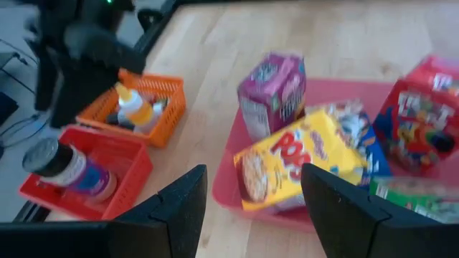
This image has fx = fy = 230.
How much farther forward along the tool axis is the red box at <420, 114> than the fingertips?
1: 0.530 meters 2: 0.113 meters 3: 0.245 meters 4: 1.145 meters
2: 0.113 meters

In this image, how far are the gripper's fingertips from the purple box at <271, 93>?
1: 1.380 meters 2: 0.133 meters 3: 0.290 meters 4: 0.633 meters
2: 0.133 meters

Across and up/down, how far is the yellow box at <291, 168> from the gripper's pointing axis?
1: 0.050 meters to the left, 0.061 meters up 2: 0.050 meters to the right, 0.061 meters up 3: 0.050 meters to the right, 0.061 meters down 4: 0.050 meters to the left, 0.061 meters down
3: 0.050 meters to the right, 0.061 meters down

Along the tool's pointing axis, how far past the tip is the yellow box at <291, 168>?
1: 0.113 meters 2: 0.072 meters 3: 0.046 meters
1: 0.113 meters

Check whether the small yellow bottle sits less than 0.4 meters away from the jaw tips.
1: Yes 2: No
1: Yes

